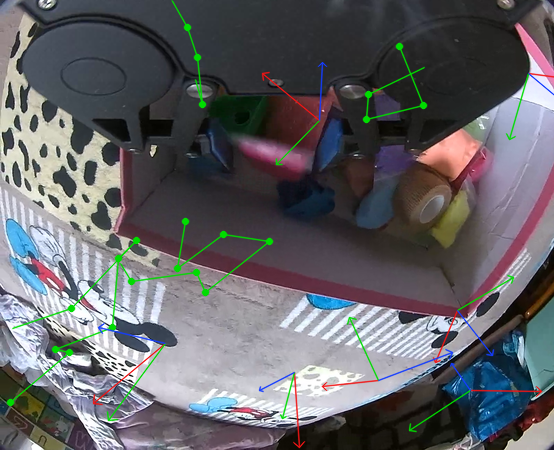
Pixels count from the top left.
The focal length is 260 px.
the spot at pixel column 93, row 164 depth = 21.0 cm
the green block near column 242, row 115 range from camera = 16.0 cm
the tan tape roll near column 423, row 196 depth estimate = 16.1 cm
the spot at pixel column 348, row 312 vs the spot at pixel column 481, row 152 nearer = The spot at pixel column 481, row 152
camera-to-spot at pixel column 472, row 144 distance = 15.2 cm
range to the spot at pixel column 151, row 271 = 28.5 cm
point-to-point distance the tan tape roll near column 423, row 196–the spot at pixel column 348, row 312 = 20.8 cm
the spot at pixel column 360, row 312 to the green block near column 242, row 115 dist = 28.2 cm
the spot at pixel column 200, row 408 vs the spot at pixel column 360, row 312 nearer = The spot at pixel column 360, row 312
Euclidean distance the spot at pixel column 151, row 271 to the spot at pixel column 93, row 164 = 14.5 cm
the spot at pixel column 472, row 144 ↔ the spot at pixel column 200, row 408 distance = 79.9 cm
